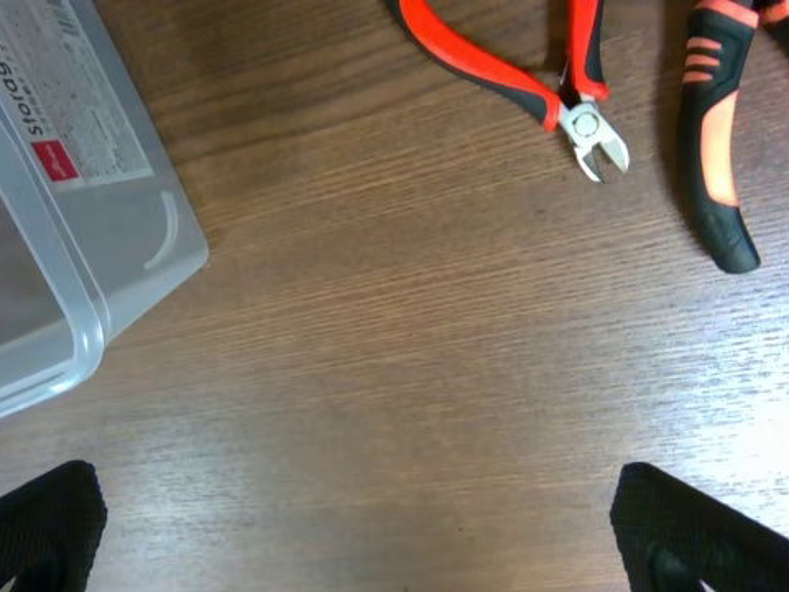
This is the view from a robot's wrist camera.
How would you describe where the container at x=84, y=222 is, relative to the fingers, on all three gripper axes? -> 8 cm left, 2 cm up, 8 cm forward
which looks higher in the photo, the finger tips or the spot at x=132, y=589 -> the finger tips
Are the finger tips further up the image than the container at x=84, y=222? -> no
